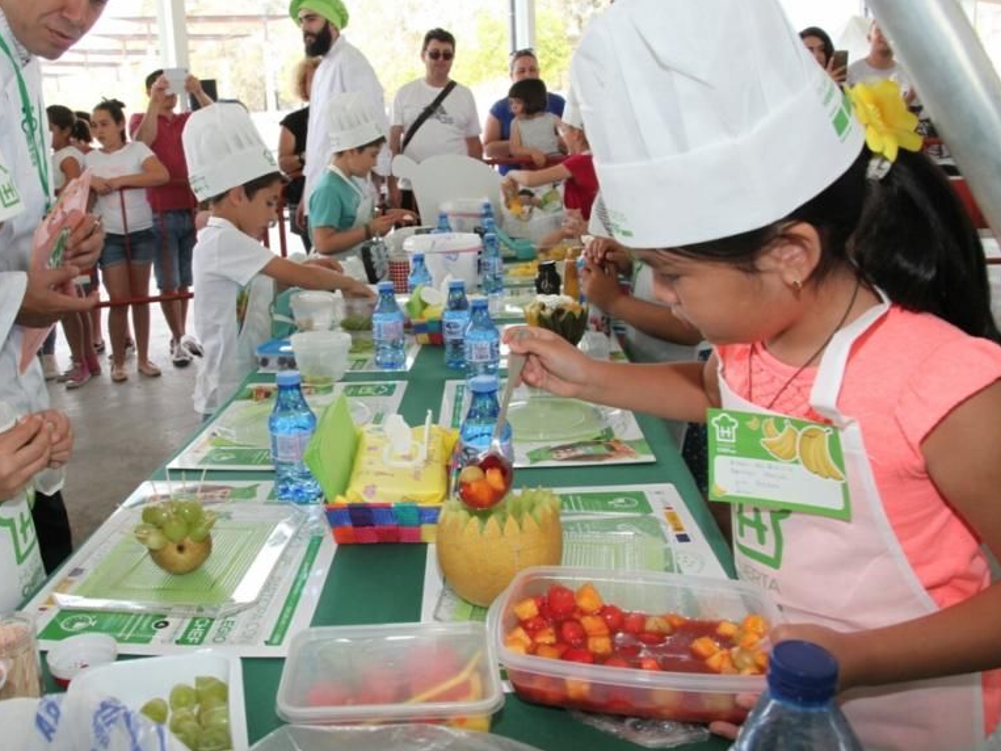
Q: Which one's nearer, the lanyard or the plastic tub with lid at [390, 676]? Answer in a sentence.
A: Between the lanyard and the plastic tub with lid at [390, 676], the one more in the foreground is the plastic tub with lid.
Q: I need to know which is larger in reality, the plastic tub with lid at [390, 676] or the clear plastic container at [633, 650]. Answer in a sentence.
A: Between the clear plastic container at [633, 650] and the plastic tub with lid at [390, 676], the bigger item is the clear plastic container.
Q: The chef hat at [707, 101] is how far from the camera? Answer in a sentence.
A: The chef hat at [707, 101] sits 93.3 cm from the camera.
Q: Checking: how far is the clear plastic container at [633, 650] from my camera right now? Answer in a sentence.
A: From where the picture was taken, the clear plastic container at [633, 650] is about 92.4 cm away.
